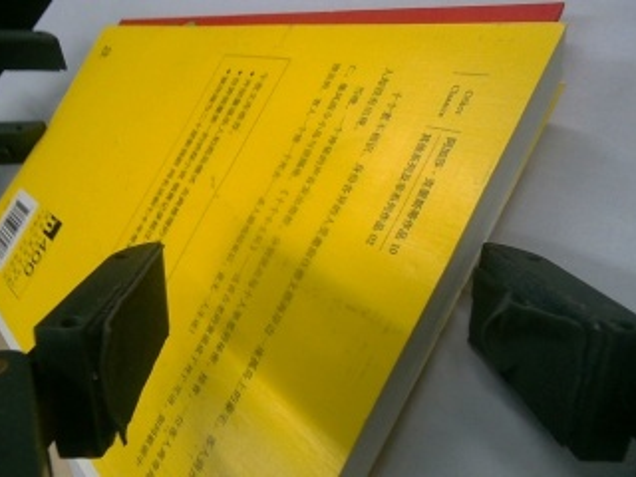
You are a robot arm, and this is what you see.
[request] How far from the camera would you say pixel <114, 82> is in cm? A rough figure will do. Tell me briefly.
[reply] It's about 20cm away.
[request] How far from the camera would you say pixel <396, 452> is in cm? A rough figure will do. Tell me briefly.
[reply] It's about 11cm away.
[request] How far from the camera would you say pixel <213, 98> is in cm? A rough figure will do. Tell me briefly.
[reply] It's about 16cm away.
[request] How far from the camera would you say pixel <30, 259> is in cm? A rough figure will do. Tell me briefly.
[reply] It's about 18cm away.
